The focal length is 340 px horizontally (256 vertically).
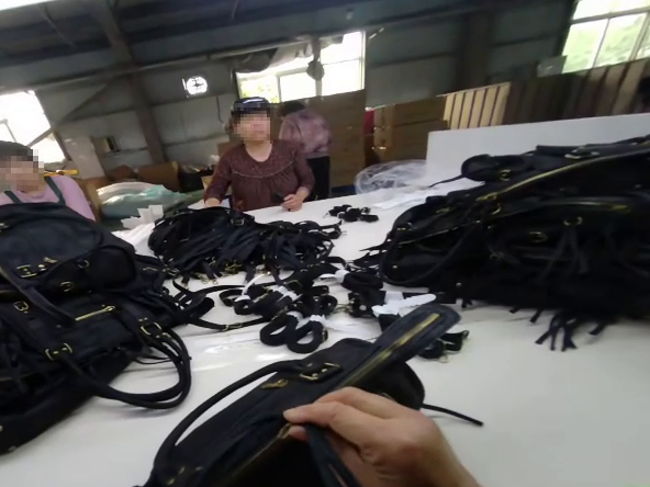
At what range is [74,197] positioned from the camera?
51.76 inches

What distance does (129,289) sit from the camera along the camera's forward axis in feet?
1.874

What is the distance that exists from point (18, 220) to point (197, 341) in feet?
1.572

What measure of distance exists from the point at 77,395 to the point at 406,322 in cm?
46.9

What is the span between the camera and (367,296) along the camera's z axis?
2.303 feet

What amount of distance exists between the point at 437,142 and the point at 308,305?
1336 millimetres

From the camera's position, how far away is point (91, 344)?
0.446m

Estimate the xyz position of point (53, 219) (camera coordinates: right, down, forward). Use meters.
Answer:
(-0.531, -0.076, 0.576)

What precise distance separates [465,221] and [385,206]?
0.837 metres

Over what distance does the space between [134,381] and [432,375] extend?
439 millimetres

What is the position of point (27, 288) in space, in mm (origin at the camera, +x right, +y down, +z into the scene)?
(-450, 84, 417)

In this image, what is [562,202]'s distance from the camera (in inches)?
26.82

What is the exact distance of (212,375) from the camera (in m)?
0.501

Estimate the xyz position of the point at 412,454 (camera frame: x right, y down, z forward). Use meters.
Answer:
(0.049, 0.160, 0.206)

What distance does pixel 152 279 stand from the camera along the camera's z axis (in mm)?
670

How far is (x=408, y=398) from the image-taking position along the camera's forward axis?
1.076ft

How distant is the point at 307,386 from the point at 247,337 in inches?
12.70

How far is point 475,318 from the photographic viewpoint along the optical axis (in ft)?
2.277
